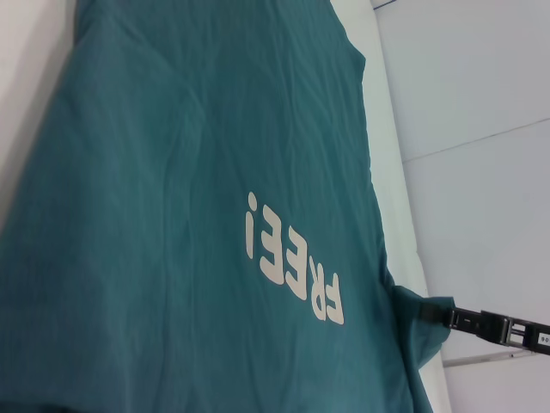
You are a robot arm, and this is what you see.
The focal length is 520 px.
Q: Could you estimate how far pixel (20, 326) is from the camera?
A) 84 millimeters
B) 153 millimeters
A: B
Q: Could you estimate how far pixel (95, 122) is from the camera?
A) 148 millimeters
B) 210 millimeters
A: B
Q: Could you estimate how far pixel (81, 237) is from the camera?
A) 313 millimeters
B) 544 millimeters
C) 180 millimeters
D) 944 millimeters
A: C
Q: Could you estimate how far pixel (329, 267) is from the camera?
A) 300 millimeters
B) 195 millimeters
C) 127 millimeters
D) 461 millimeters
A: D
